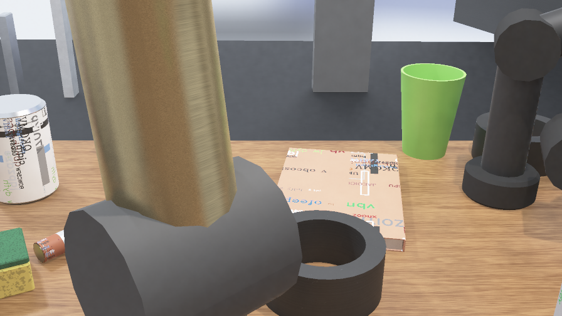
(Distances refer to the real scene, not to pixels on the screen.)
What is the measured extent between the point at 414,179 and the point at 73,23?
1.737 ft

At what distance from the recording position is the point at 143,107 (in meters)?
0.28

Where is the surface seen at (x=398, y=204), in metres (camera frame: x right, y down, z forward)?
(0.129, 0.051, 0.642)

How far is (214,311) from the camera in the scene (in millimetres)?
311

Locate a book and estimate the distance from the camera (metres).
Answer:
(347, 188), 0.677 metres

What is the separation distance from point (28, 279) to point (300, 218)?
0.812ft

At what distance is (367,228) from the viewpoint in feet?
1.75

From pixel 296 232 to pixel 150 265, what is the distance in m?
0.09

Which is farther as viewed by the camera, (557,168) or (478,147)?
(478,147)

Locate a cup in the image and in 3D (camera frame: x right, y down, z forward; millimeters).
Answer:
(429, 108), at (190, -64, 749)

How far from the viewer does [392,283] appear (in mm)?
537

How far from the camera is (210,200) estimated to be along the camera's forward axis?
1.014 ft

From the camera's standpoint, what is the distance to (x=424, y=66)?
2.633 ft

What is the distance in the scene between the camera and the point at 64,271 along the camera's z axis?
54.9cm

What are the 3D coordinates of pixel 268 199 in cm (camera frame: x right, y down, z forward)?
(-0.7, 2.4, 33.7)

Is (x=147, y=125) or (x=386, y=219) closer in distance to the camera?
(x=147, y=125)

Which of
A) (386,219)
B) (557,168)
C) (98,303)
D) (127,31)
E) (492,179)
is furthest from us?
(492,179)

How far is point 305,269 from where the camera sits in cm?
47.3

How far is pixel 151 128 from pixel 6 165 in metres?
0.42
